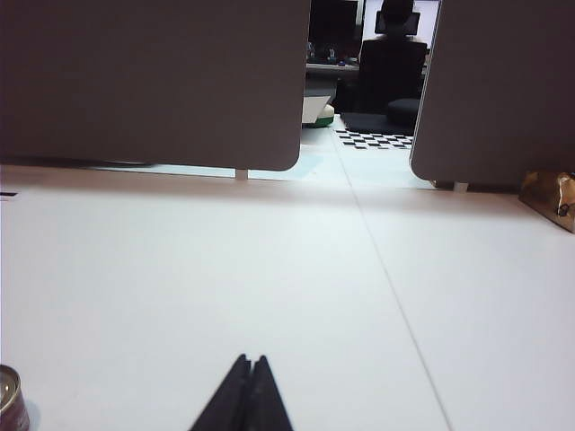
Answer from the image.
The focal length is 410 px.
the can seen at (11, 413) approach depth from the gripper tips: 8 cm.
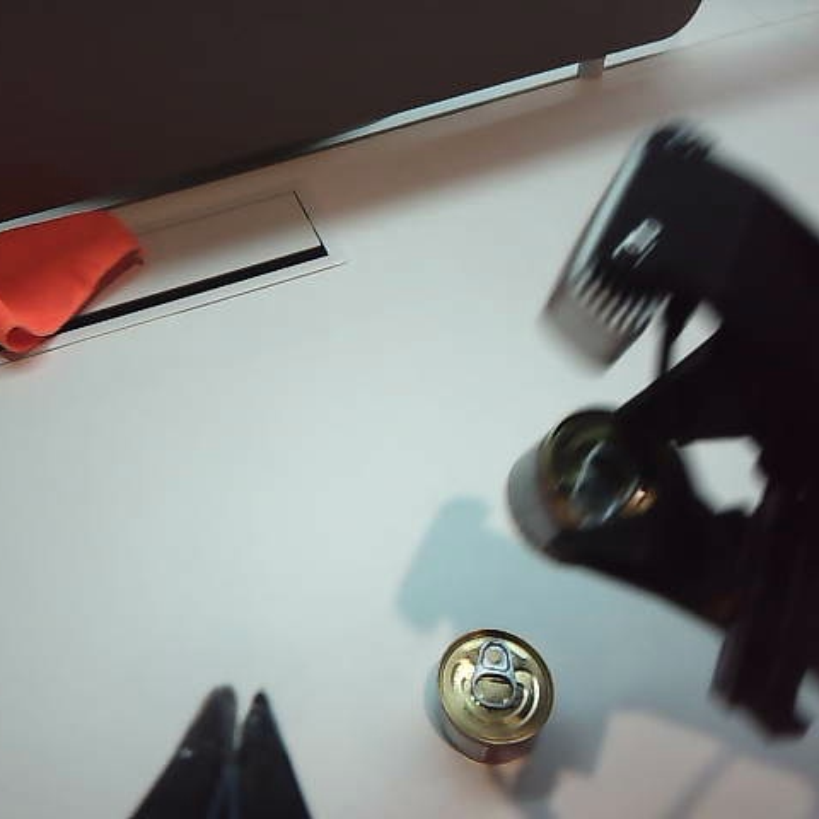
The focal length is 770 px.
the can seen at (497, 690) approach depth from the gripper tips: 17 cm.
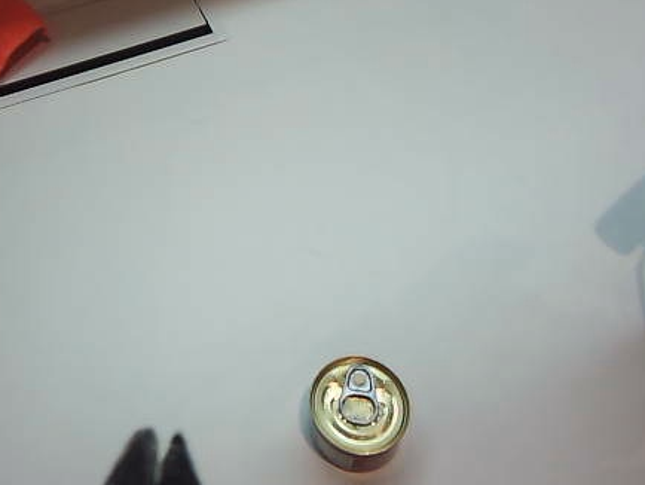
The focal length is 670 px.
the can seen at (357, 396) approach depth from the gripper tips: 18 cm.
